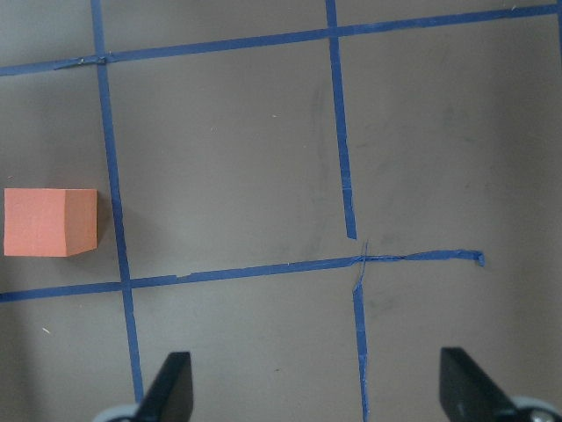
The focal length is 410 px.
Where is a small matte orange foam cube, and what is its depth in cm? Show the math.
Location: (47, 221)
Edge pixels: (50, 256), (51, 189)
Size in pixels = sqrt((51 - 50)**2 + (256 - 189)**2) = 67 px
Real size ~ 6.1 cm
Distance = focal length * real size / size in pixels = 410 * 6.1 / 67 = 37.3 cm
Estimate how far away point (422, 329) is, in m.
0.43
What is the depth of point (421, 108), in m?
0.42
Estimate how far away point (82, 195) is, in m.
0.40
